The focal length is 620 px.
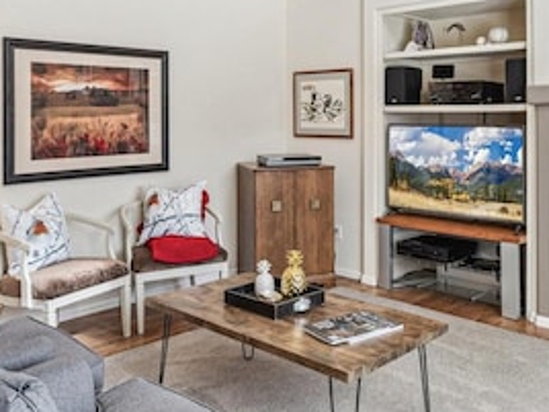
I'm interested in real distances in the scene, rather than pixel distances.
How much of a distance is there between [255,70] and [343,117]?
33.0 inches

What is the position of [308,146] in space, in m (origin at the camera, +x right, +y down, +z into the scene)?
(0.30, -0.51, 5.14)

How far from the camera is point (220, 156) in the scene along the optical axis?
487cm

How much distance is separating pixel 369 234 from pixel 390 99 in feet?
3.41

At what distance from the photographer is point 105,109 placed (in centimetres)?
423

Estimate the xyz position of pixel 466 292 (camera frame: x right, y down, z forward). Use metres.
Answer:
(1.41, 0.61, 4.53)

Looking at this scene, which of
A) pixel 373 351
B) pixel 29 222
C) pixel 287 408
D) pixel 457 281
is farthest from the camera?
pixel 457 281

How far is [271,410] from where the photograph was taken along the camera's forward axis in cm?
289

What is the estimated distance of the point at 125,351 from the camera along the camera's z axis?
3675 millimetres

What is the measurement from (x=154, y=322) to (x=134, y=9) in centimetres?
209

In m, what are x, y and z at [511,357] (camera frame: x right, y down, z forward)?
(1.27, 0.79, 3.33)

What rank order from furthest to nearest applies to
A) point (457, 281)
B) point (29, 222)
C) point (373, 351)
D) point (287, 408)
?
point (457, 281)
point (29, 222)
point (287, 408)
point (373, 351)

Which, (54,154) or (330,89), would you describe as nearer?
(54,154)

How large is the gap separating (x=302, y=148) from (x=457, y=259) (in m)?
1.56

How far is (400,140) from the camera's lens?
4523 mm

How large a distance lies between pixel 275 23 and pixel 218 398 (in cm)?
319

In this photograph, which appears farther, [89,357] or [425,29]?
[425,29]

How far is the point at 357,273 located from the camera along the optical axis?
491 centimetres

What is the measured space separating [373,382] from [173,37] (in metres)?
2.77

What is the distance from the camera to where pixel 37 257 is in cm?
379

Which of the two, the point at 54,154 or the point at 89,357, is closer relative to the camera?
the point at 89,357

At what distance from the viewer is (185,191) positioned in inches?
174

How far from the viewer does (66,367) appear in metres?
2.16
